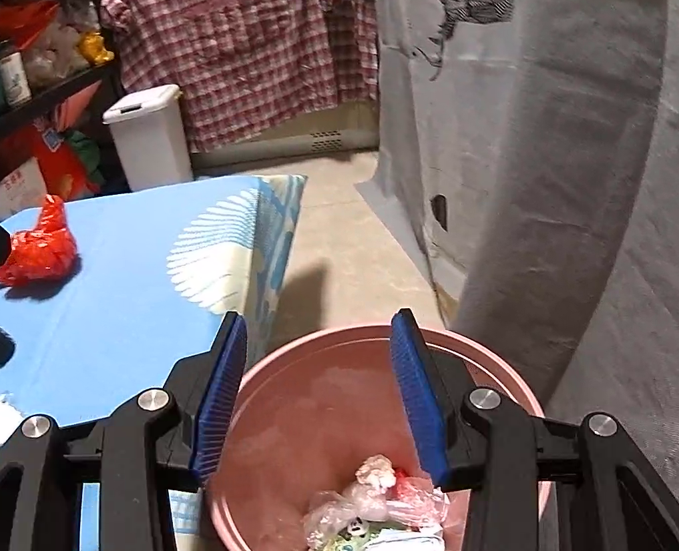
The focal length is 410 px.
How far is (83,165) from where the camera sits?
98.2 centimetres

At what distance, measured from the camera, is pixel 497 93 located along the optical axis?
377 mm

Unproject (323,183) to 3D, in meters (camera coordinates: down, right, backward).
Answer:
(-0.276, -0.047, -1.208)

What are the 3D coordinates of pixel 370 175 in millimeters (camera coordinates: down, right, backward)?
(-304, 97, -1221)

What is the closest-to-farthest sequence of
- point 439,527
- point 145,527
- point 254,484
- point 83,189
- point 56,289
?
point 145,527 → point 254,484 → point 56,289 → point 439,527 → point 83,189

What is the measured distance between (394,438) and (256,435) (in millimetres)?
172

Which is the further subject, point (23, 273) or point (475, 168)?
point (475, 168)

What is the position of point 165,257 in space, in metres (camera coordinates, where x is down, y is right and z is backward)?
(-0.016, -0.185, -0.411)

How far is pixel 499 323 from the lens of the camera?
0.363 m

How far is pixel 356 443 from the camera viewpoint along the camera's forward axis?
44.4 centimetres

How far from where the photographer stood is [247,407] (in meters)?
0.321

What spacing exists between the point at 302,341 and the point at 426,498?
0.896 feet

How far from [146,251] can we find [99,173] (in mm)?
902

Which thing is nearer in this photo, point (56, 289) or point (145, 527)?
point (145, 527)

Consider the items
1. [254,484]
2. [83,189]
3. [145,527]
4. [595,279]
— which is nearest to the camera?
[145,527]

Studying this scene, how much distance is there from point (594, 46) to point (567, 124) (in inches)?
2.38

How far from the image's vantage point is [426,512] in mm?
429

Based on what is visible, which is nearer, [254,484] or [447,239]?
[254,484]

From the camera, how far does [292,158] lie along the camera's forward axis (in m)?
1.351

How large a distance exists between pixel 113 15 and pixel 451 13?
3.410 ft

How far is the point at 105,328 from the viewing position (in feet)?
1.084

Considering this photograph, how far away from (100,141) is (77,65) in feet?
0.905

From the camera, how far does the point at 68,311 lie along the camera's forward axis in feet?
1.145
